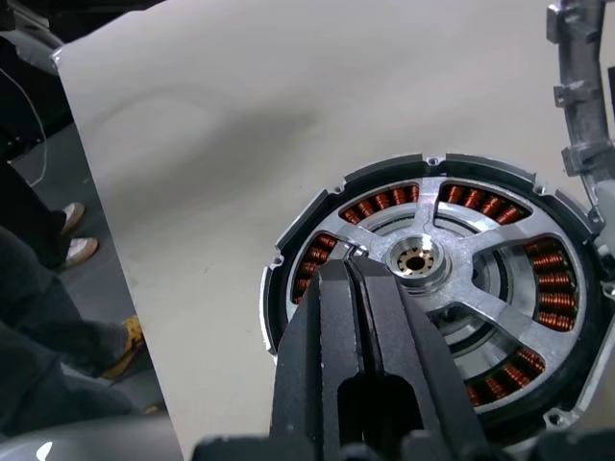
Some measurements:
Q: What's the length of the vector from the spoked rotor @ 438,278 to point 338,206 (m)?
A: Approximately 0.041 m
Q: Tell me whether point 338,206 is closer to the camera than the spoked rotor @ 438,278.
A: No
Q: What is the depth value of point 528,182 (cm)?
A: Approximately 10.9 cm
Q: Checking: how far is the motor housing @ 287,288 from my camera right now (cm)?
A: Approximately 11.4 cm
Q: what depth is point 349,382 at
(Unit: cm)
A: Approximately 6.1 cm
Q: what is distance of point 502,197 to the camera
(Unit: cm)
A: Approximately 11.2 cm
